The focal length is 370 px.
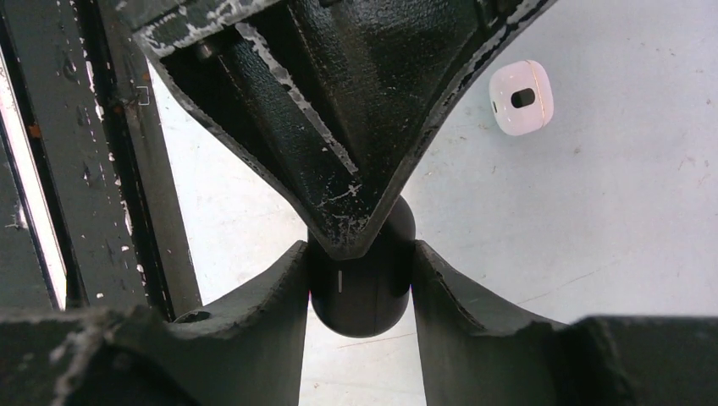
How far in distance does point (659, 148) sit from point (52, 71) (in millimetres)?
475

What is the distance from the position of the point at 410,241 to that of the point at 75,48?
258 millimetres

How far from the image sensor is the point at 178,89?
0.244 ft

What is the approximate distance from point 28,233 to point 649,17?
0.502 metres

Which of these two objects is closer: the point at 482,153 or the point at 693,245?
the point at 482,153

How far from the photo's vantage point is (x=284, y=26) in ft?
0.229

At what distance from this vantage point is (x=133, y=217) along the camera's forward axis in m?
0.257

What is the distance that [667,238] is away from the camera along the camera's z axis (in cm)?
33.3

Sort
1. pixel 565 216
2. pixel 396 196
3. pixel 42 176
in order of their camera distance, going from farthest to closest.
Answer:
pixel 565 216 → pixel 42 176 → pixel 396 196

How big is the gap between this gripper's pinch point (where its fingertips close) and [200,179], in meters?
0.164

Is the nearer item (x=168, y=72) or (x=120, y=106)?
(x=168, y=72)

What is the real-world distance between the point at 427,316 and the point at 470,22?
76 millimetres

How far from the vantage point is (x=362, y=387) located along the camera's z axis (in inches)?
11.87

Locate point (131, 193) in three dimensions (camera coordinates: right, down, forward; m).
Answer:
(-0.163, -0.007, 0.256)

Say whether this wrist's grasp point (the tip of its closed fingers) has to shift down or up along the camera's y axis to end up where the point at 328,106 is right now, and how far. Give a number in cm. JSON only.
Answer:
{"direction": "up", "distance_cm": 3.9}

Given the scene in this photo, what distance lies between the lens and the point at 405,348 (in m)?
0.303

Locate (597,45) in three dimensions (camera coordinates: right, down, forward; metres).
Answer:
(0.194, -0.131, 0.298)

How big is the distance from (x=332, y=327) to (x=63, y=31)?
0.261m

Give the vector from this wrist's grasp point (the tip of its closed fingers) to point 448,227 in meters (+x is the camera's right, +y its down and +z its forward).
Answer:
(0.071, 0.001, 0.147)

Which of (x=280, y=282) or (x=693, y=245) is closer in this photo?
(x=280, y=282)

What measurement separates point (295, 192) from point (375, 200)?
0.023 metres

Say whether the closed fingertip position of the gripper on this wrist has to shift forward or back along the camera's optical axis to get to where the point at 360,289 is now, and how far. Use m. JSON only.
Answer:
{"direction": "back", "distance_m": 0.021}

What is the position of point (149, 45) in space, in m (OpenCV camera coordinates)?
(-0.040, -0.029, 0.067)

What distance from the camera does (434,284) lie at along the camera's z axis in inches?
3.79

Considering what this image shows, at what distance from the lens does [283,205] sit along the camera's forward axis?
272mm

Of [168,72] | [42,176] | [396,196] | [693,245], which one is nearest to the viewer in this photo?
[168,72]

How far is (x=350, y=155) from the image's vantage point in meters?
0.089
